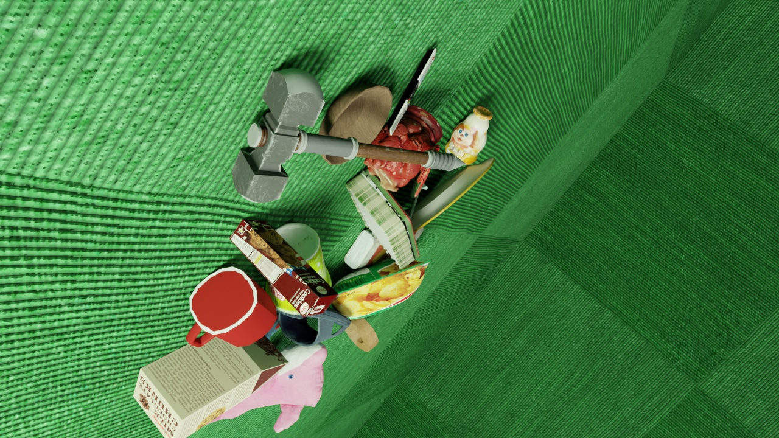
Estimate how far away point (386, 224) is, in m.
0.878
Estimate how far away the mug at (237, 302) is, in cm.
74.2
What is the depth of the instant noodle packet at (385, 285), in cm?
109.3
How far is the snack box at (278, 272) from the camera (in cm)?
69.0
